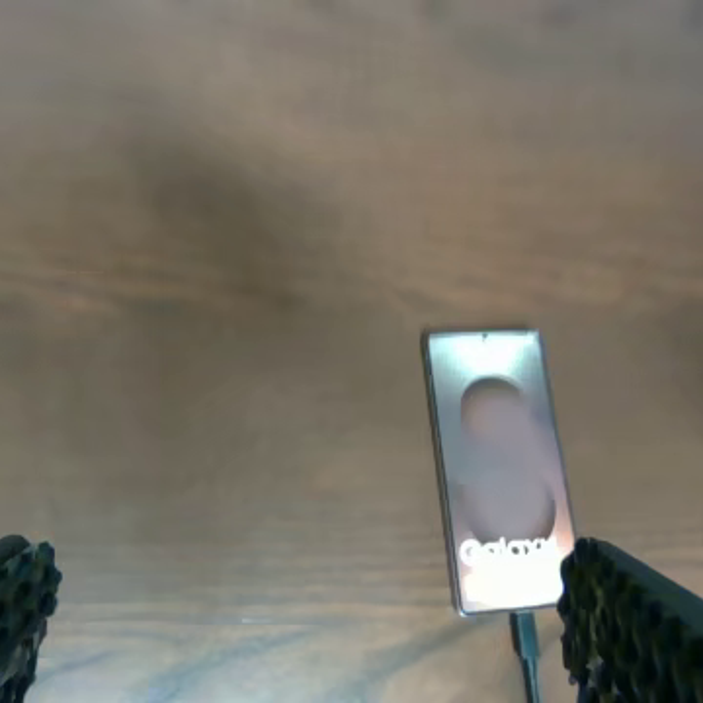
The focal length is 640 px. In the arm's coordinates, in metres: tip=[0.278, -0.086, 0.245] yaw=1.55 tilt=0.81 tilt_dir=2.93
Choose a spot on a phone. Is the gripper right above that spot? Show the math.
Phone: pixel (506, 510)
Going straight down, the gripper lands at: (207, 570)
Error right in the image ≈ 0.170 m
Error up in the image ≈ 0.035 m
Image right, in the arm's axes = (cos(yaw), sin(yaw)) = (cos(1.55), sin(1.55)) = (0.021, 1.000)
Image up, in the arm's axes = (-sin(yaw), cos(yaw)) = (-1.000, 0.021)
Move = error right × image right + error up × image up = 0.170 × (0.021, 1.000) + 0.035 × (-1.000, 0.021) = (-0.031, 0.171) m
Target = tip + move = (0.278, -0.086) + (-0.031, 0.171) = (0.247, 0.085) m
Length of the move = √((-0.031)² + 0.171²) = 0.174 m
Lined up (within 0.02 m)? 0.174 ≥ 0.02, so no
